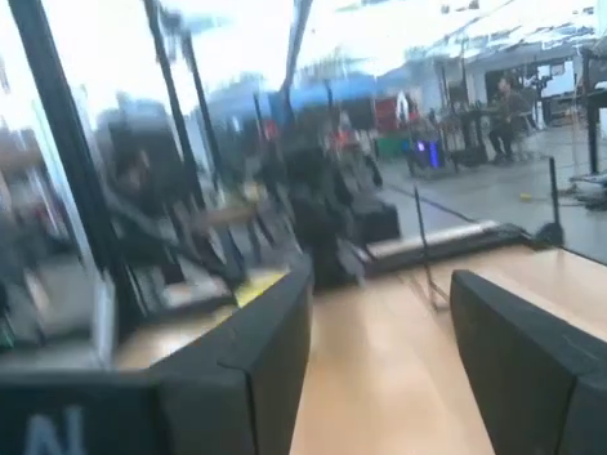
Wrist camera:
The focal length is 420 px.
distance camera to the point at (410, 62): 327.9 cm.
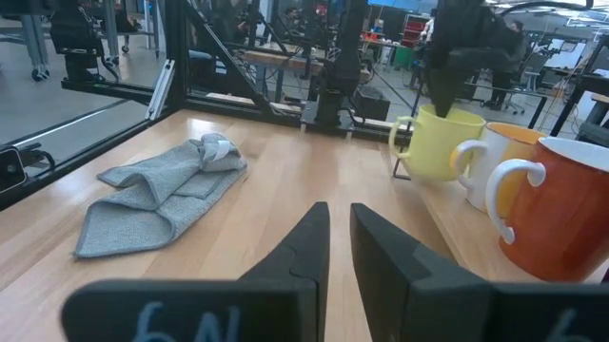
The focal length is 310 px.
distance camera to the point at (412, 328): 5.7 cm.
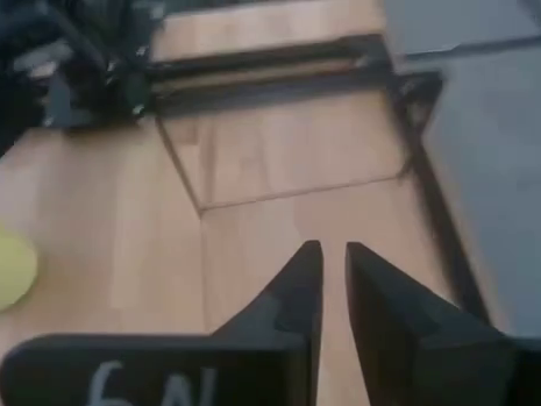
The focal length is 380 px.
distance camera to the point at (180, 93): 48.3 cm.
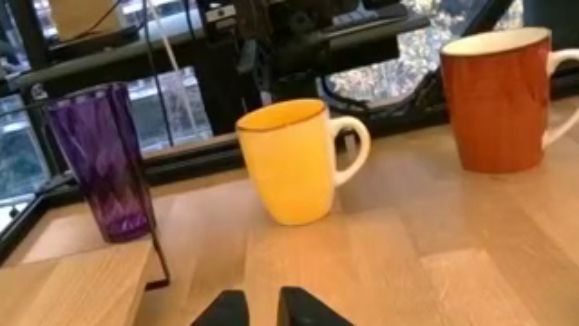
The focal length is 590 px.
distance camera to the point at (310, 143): 52.8 cm.
